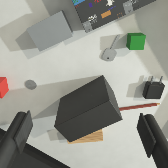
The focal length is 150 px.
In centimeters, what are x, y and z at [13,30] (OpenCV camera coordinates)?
(-13.0, -9.9, 27.6)

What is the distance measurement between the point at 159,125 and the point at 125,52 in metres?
0.22

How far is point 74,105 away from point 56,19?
0.15m

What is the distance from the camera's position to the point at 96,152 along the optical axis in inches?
17.61

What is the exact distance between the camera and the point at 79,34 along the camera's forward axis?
281 mm

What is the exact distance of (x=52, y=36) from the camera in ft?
0.83

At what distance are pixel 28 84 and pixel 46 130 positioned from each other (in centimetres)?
14.6

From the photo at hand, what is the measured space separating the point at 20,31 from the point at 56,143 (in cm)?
30.7

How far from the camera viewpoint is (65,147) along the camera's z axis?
0.44 meters

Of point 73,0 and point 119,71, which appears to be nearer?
point 73,0

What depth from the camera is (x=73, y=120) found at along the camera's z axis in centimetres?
26.4

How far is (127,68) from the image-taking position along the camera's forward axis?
0.32 m

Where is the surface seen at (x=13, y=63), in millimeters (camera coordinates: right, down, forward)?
(-145, -42, 308)

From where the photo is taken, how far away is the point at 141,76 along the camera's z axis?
325 mm

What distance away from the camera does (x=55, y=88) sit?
1.108 feet
